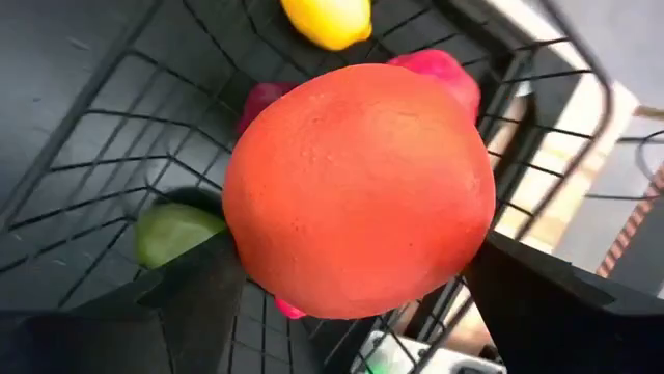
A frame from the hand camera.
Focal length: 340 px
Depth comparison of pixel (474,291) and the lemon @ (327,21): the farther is the lemon @ (327,21).
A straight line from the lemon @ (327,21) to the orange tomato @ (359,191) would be 18.9 cm long.
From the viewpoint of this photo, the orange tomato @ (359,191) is 7.8 cm away.
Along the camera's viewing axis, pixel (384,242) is 8.0 cm out.
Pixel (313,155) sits 7.9 cm from the camera.
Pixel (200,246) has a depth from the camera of 8.8 cm.
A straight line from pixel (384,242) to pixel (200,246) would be 4.7 cm long.
